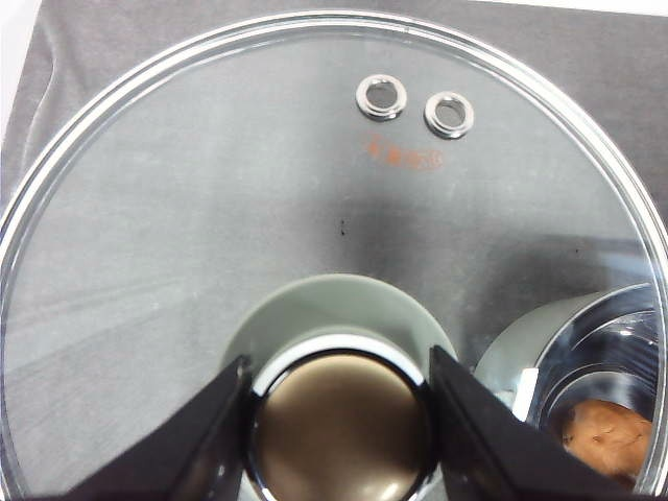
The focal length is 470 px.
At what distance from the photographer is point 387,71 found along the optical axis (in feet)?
1.756

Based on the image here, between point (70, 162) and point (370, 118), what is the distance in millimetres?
392

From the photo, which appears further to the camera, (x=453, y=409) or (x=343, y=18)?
(x=343, y=18)

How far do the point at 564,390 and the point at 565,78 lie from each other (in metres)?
0.351

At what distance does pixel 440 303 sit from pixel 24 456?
0.397 meters

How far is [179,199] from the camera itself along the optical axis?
0.485 meters

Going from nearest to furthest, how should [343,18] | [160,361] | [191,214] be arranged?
[343,18], [160,361], [191,214]

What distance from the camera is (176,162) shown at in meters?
0.497

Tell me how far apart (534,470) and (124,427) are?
1.451 feet

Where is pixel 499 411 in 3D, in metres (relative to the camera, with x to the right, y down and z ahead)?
(0.024, 0.026, 0.077)

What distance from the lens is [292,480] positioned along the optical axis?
74 millimetres

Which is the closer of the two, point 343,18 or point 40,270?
point 343,18

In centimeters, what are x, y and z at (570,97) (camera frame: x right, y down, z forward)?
(24.8, -16.9, 53.1)

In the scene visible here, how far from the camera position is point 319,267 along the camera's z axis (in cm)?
46.9

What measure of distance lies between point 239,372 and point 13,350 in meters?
0.455

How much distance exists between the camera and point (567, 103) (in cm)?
17.2

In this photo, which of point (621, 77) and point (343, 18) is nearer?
point (343, 18)

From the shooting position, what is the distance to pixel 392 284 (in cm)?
46.6

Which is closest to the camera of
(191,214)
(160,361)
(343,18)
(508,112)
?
(343,18)

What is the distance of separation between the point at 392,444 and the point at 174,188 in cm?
45.8

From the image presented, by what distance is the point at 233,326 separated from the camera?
0.451 m

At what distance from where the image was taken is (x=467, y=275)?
471 millimetres

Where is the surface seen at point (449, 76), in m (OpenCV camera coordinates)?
(0.114, -0.195, 0.535)
